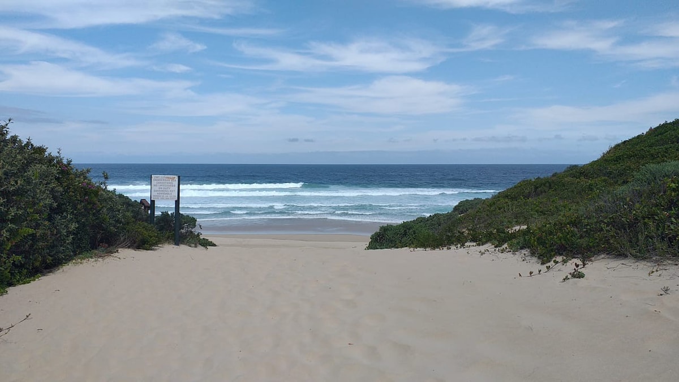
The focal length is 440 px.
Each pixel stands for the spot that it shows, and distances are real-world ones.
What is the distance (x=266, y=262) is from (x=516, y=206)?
6846 millimetres

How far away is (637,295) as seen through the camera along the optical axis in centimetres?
439

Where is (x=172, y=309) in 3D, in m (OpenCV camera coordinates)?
(-2.15, 1.53, 5.60)

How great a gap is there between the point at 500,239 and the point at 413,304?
11.6ft

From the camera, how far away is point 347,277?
6785 millimetres

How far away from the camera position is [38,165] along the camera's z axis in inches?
273

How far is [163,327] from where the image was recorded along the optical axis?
198 inches

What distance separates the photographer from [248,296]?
6059 mm

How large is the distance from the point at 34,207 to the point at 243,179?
6603cm

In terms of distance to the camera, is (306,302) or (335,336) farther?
(306,302)

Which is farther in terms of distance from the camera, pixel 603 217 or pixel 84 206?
pixel 84 206

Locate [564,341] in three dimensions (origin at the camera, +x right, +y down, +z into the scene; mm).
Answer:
(1966, 1312, 3793)

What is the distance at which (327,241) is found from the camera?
58.3 ft

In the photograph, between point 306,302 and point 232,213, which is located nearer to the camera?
point 306,302

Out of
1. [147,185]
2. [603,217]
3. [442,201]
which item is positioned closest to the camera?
[603,217]

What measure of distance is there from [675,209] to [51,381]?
23.4 feet

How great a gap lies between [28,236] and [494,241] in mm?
7693

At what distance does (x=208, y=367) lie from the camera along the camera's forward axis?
13.2 ft

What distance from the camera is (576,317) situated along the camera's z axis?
4.20m

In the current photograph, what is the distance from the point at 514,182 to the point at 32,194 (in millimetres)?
66565

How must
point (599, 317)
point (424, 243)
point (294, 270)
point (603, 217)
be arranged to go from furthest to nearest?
point (424, 243), point (294, 270), point (603, 217), point (599, 317)

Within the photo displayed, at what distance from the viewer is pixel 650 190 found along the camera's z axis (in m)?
6.23

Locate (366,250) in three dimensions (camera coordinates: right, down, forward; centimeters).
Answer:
(62, 139, 1009)
